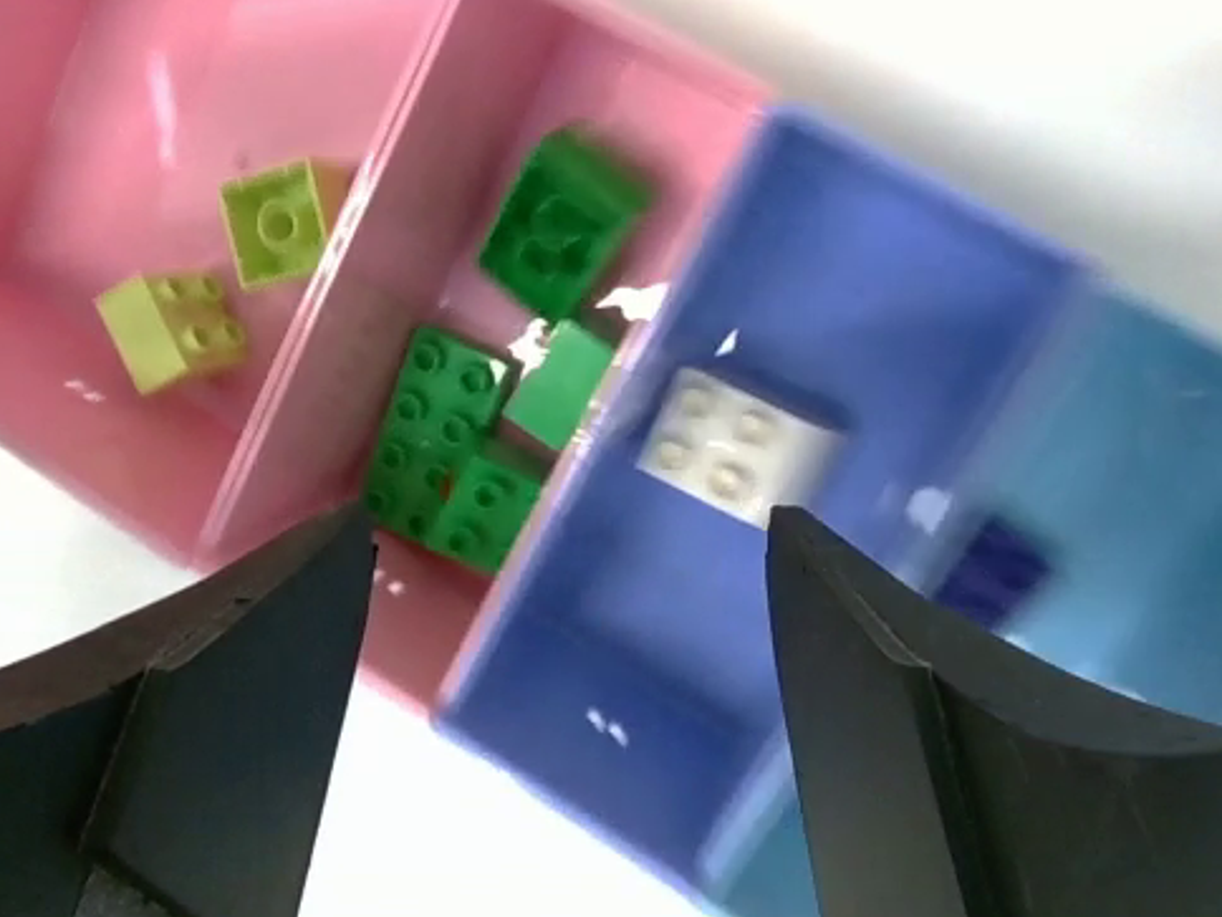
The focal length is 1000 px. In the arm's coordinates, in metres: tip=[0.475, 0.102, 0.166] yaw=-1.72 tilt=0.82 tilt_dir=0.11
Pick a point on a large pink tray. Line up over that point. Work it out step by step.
Large pink tray: pixel (79, 84)
Where the gripper would land: (705, 434)
Offset right in the picture ~ -0.212 m
Offset up in the picture ~ 0.107 m
Picture right, in the arm's axes = (cos(yaw), sin(yaw)) = (cos(-1.72), sin(-1.72)) = (-0.149, -0.989)
Picture up, in the arm's axes = (-sin(yaw), cos(yaw)) = (0.989, -0.149)
Move = offset right * picture right + offset up * picture up = -0.212 * (-0.149, -0.989) + 0.107 * (0.989, -0.149) = (0.137, 0.194) m
Target = tip + move = (0.475, 0.102) + (0.137, 0.194) = (0.612, 0.296) m
Length of the move = sqrt(0.137**2 + 0.194**2) = 0.237 m
Lined up before the move (within 0.02 m)? 0.237 >= 0.02, so no
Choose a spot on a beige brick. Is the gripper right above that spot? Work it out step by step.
Beige brick: pixel (738, 438)
Where the gripper would land: (705, 434)
Offset right in the picture ~ 0.009 m
Offset up in the picture ~ -0.001 m
Picture right, in the arm's axes = (cos(yaw), sin(yaw)) = (cos(-1.72), sin(-1.72)) = (-0.149, -0.989)
Picture up, in the arm's axes = (-sin(yaw), cos(yaw)) = (0.989, -0.149)
Move = offset right * picture right + offset up * picture up = 0.009 * (-0.149, -0.989) + (-0.001) * (0.989, -0.149) = (-0.002, -0.009) m
Target = tip + move = (0.475, 0.102) + (-0.002, -0.009) = (0.473, 0.093) m
Length of the move = sqrt((-0.002)**2 + (-0.009)**2) = 0.009 m
Lined up (within 0.02 m)? 0.009 < 0.02, so yes
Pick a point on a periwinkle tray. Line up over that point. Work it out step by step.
Periwinkle tray: pixel (607, 741)
Where the gripper would land: (705, 434)
Offset right in the picture ~ -0.021 m
Offset up in the picture ~ -0.081 m
Picture right, in the arm's axes = (cos(yaw), sin(yaw)) = (cos(-1.72), sin(-1.72)) = (-0.149, -0.989)
Picture up, in the arm's axes = (-sin(yaw), cos(yaw)) = (0.989, -0.149)
Move = offset right * picture right + offset up * picture up = -0.021 * (-0.149, -0.989) + (-0.081) * (0.989, -0.149) = (-0.077, 0.033) m
Target = tip + move = (0.475, 0.102) + (-0.077, 0.033) = (0.398, 0.135) m
Length of the move = sqrt((-0.077)**2 + 0.033**2) = 0.084 m
Lined up before the move (within 0.02 m)? 0.084 >= 0.02, so no
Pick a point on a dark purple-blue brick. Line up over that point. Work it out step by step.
Dark purple-blue brick: pixel (1003, 564)
Where the gripper would land: (705, 434)
Offset right in the picture ~ 0.079 m
Offset up in the picture ~ -0.034 m
Picture right, in the arm's axes = (cos(yaw), sin(yaw)) = (cos(-1.72), sin(-1.72)) = (-0.149, -0.989)
Picture up, in the arm's axes = (-sin(yaw), cos(yaw)) = (0.989, -0.149)
Move = offset right * picture right + offset up * picture up = 0.079 * (-0.149, -0.989) + (-0.034) * (0.989, -0.149) = (-0.045, -0.073) m
Target = tip + move = (0.475, 0.102) + (-0.045, -0.073) = (0.430, 0.029) m
Length of the move = sqrt((-0.045)**2 + (-0.073)**2) = 0.086 m
Lined up before the move (within 0.02 m)? 0.086 >= 0.02, so no
